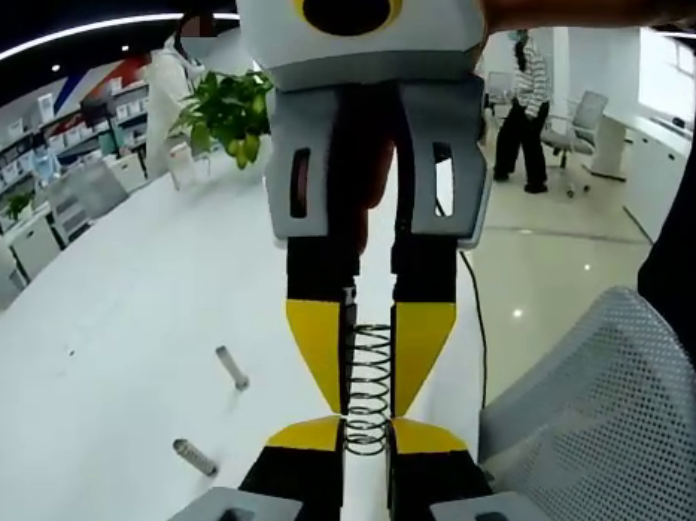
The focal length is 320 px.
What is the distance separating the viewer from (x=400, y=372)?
105mm

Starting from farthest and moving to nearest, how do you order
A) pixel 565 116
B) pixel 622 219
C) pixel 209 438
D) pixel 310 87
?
pixel 565 116
pixel 622 219
pixel 209 438
pixel 310 87

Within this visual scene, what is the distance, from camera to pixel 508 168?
2.64 m

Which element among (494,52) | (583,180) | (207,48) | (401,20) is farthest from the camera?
(207,48)

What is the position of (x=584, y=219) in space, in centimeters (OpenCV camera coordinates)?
(181.8, -34.3, 192.6)

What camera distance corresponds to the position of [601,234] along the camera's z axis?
5.732ft

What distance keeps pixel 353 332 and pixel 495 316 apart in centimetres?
145.3

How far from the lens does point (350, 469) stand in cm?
21.8

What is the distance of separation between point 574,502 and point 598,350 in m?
0.12

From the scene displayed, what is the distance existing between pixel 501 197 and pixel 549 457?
2.55 m

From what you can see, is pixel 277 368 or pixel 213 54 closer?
pixel 277 368

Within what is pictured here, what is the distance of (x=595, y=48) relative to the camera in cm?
245.8

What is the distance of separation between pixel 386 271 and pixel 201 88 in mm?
695

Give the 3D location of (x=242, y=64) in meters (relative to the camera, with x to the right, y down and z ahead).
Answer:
(-1.974, -3.559, 4.716)

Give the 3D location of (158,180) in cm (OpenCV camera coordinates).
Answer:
(-80.1, -34.1, 113.2)

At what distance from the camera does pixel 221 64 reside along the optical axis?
186.15 inches

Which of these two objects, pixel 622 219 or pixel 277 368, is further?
pixel 622 219

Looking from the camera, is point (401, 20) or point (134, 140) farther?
point (134, 140)

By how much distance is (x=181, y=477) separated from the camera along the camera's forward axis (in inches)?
8.44

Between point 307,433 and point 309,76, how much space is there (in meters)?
0.12

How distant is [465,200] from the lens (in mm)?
101

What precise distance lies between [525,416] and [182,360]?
1.215ft

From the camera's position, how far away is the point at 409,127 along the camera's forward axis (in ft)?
0.34
